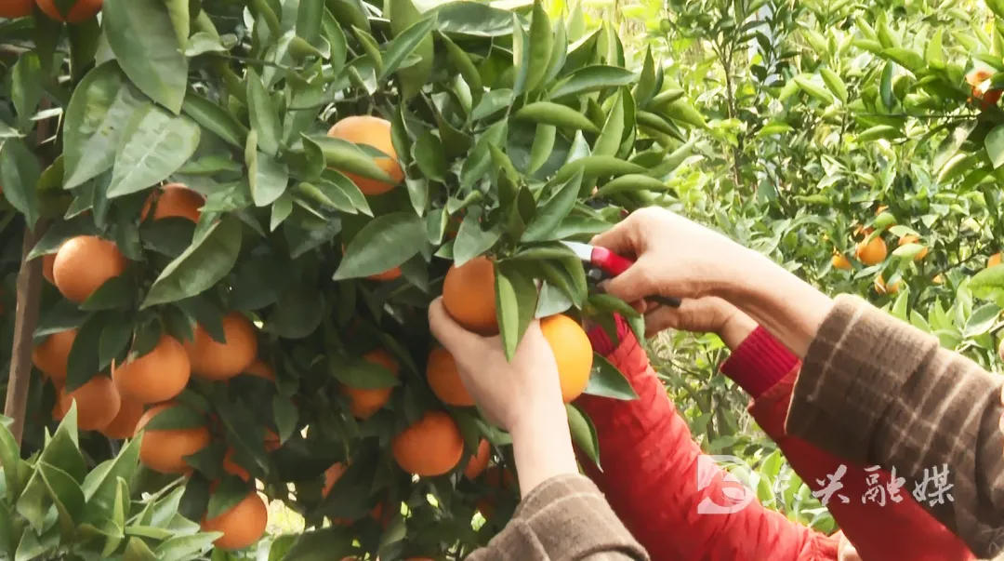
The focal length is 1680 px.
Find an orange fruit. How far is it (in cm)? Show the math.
Pixel: (569, 353)
Opposite edges: (559, 313), (579, 394)
Size in the image = √((579 - 559)² + (394 - 313)²) = 83 px
Real size ≈ 7.5 cm
Distance from the camera = focal length · real size / size in the image = 1680 · 7.5 / 83 = 151.8 cm
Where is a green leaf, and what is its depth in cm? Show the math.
Pixel: (198, 264)
Opposite edges: (140, 309), (240, 227)
Size in the image = √((240 - 140)² + (309 - 227)²) = 129 px
Real size ≈ 10.3 cm
Distance from the camera = focal length · real size / size in the image = 1680 · 10.3 / 129 = 134.1 cm
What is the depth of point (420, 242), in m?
1.420
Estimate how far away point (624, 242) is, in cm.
168.3
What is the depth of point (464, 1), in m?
1.485
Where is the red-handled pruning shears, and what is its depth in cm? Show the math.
Pixel: (611, 266)
Opposite edges: (562, 241), (679, 307)
Size in the image = √((679 - 562)² + (307 - 241)²) = 134 px
Real size ≈ 12.8 cm
Distance from the camera = focal length · real size / size in the image = 1680 · 12.8 / 134 = 160.5 cm
